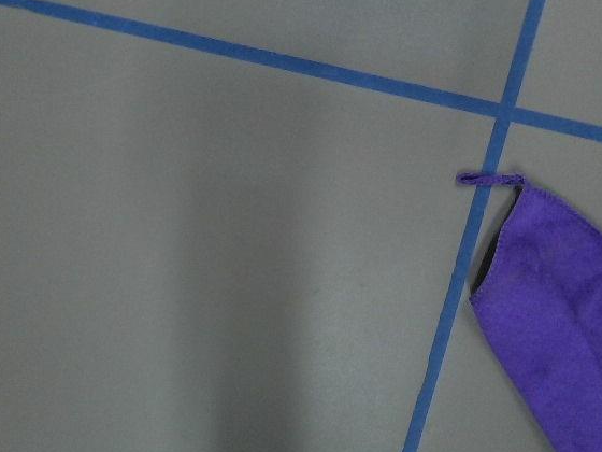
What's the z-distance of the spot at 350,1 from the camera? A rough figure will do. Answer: About 0.33 meters from the camera.
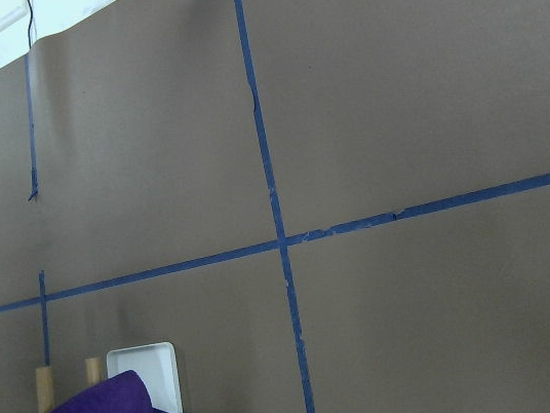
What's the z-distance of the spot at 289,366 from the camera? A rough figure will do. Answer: About 0.51 meters from the camera.
